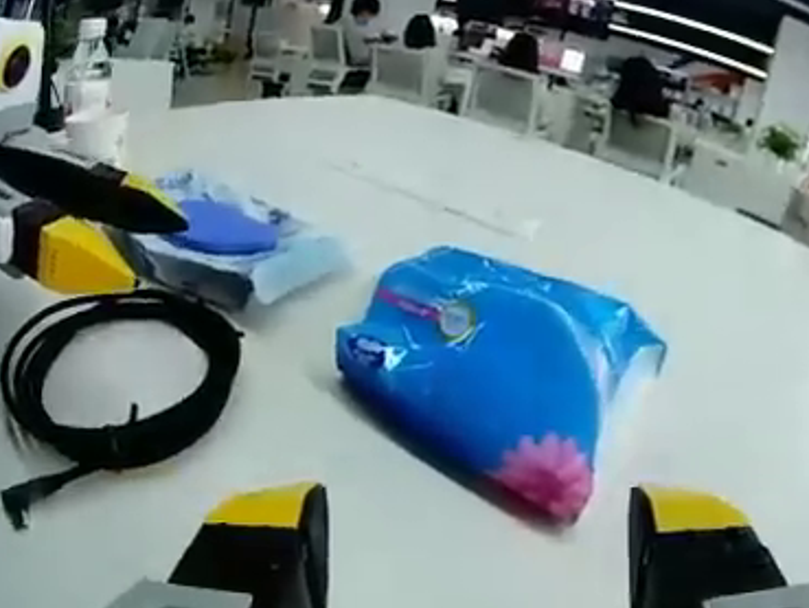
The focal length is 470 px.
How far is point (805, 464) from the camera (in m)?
0.226
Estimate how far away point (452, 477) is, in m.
0.190
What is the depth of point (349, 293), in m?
0.304
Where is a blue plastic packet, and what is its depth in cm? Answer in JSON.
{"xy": [498, 363], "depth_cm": 18.4}
